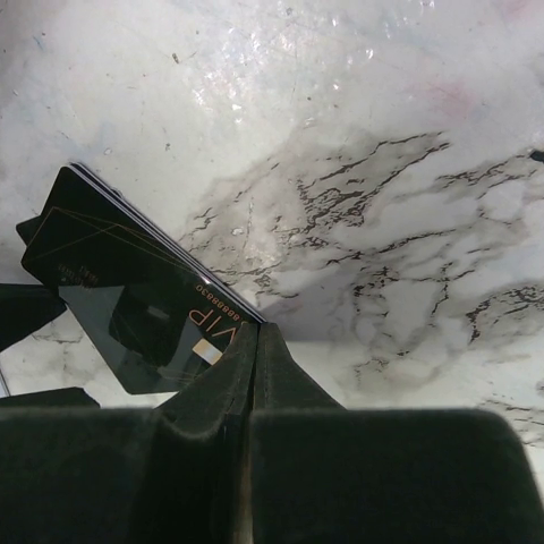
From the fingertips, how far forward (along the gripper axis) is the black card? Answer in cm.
1.3 cm
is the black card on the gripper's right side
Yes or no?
No
